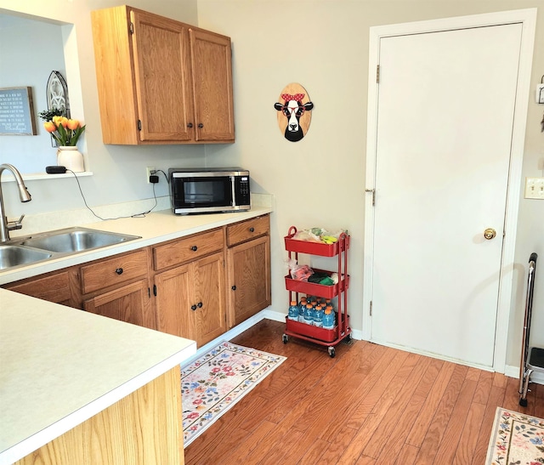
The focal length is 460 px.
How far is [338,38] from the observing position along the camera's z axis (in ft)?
9.92

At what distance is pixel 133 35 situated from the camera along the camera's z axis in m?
2.65

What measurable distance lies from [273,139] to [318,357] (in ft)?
5.19

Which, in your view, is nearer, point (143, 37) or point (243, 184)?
point (143, 37)

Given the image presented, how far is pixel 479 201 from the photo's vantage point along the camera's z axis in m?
2.73

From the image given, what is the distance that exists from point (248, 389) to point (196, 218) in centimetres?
115

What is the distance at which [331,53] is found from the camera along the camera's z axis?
307 cm

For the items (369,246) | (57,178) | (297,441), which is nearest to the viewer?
(297,441)

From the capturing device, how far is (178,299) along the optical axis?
9.14 feet

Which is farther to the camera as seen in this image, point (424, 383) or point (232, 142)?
point (232, 142)

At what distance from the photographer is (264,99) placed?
3.39 metres

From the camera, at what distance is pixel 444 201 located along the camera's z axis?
2.83 meters

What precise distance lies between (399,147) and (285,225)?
1033mm

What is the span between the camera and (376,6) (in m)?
2.86

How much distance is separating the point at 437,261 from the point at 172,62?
6.87ft

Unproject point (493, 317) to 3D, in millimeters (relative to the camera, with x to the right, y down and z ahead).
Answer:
(1340, 515, 2801)

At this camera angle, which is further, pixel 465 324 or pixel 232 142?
pixel 232 142

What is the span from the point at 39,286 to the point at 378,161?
209 centimetres

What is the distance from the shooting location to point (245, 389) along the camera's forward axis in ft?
8.74

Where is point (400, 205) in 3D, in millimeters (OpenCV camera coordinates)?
(829, -175, 2979)

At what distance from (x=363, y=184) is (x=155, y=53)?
1556mm

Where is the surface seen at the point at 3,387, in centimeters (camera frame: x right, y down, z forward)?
(-58, 33, 99)

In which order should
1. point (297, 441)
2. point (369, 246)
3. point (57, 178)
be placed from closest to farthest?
1. point (297, 441)
2. point (57, 178)
3. point (369, 246)
